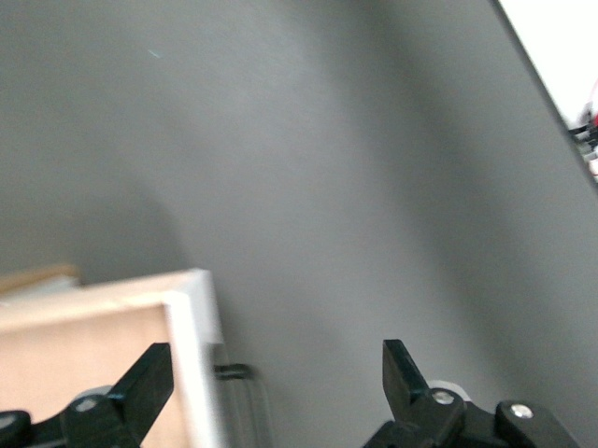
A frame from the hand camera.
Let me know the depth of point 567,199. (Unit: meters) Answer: 0.420
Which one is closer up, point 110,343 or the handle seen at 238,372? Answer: point 110,343
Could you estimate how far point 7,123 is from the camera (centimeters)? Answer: 40.2
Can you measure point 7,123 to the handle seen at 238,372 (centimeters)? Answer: 38.7
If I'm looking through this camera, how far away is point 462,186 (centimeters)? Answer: 41.7
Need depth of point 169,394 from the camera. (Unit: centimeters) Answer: 14.9
